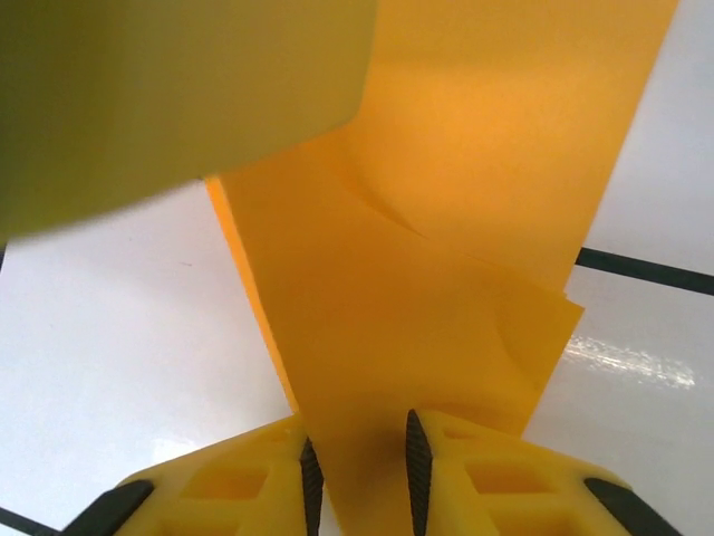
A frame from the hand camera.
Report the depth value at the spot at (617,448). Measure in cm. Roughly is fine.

9 cm.

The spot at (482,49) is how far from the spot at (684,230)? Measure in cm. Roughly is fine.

6 cm.

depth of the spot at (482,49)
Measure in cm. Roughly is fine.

9 cm.

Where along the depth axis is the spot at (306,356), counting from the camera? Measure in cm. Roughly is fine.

10 cm.

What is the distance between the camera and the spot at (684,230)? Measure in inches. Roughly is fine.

4 in.

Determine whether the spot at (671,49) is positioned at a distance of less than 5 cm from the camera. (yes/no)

No.

